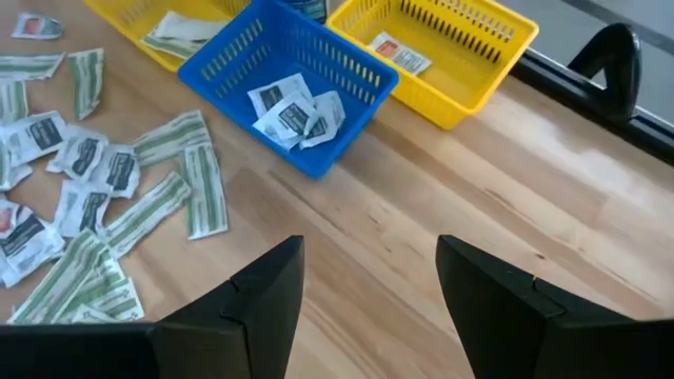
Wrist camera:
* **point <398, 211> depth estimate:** 29.9 centimeters
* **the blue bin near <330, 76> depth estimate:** 33.4 centimeters
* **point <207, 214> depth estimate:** 30.0 centimeters
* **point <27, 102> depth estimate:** 34.2 centimeters
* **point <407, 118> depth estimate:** 32.9 centimeters
